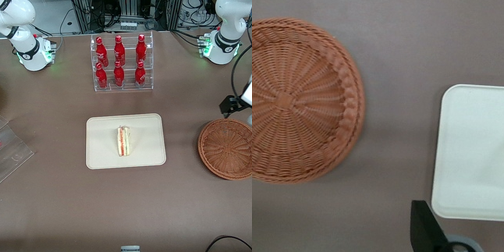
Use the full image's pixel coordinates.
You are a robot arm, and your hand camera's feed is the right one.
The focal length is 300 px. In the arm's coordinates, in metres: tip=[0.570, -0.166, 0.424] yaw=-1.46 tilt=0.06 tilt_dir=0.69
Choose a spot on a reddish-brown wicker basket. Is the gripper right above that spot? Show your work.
Reddish-brown wicker basket: at (282, 100)
Where the gripper would land: (346, 111)
Error right in the picture ~ -0.120 m
Error up in the picture ~ 0.020 m
Picture right, in the arm's axes = (cos(yaw), sin(yaw)) = (cos(-1.46), sin(-1.46)) = (0.111, -0.994)
Picture up, in the arm's axes = (-sin(yaw), cos(yaw)) = (0.994, 0.111)
Move = error right * picture right + error up * picture up = -0.120 * (0.111, -0.994) + 0.020 * (0.994, 0.111) = (0.007, 0.121) m
New position = tip + move = (0.570, -0.166) + (0.007, 0.121) = (0.577, -0.045) m
Distance to move = sqrt(0.007**2 + 0.121**2) = 0.121 m
Lined up (within 0.02 m)? 0.121 >= 0.02, so no
